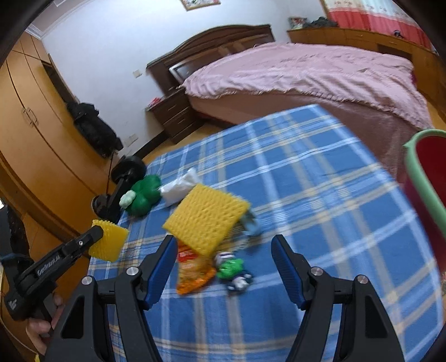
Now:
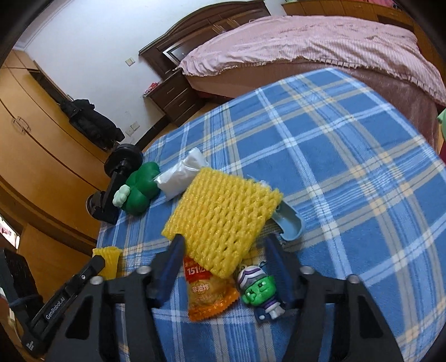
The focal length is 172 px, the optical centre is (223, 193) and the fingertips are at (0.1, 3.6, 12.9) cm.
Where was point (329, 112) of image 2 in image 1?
[299, 146]
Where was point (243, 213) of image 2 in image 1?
[221, 214]
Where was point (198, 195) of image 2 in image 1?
[192, 201]
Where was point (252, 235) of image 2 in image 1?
[225, 228]
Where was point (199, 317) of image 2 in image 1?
[185, 291]
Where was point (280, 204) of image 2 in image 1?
[248, 210]
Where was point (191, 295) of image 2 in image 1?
[180, 272]
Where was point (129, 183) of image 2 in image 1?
[134, 189]
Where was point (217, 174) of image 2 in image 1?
[207, 188]
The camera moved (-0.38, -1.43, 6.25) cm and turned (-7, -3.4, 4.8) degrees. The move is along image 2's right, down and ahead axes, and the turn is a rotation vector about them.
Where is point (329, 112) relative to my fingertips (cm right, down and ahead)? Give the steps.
In image 1: (299, 146)
Lens distortion: too large to triangulate
Depth by eye ≈ 16.2 cm
Right of the camera ≈ 12.8 cm
Down from the camera ≈ -9.9 cm
From the fingertips = (right, down, depth) - fingertips = (12.8, -9.9, 16.2) - (0.1, 3.6, 12.9) = (12.7, -13.5, 3.3) cm
Is that point where the fingertips would close? no
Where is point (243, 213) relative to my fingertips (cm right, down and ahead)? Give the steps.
In image 1: (221, 214)
Lens distortion: small
With the camera's turn undone = (221, 214) rotated by (7, 3.4, -4.8) degrees = (232, 193)
Parallax in y = 193 - 213 = -20 px
Pixels from centre = 193 - 193 = 0 px
Depth = (focal length * move down - pixels from centre * move ahead) / parallax = (172 * (-1.43) - 0 * 6.25) / (-20) = (-245.96 - 0) / (-20) = -245.96 / (-20) = 12.3 cm
Right of the camera = (x - centre x) * depth / focal length = (243 - 223) * 12.3 / 172 = 1.4 cm
Down from the camera = (y - centre y) * depth / focal length = (213 - 193) * 12.3 / 172 = 1.4 cm
From the fingertips = (right, down, depth) - fingertips = (1.4, 1.4, 12.3) - (0.1, 3.6, 12.9) = (1.3, -2.2, -0.6) cm
Is that point where the fingertips would close? no
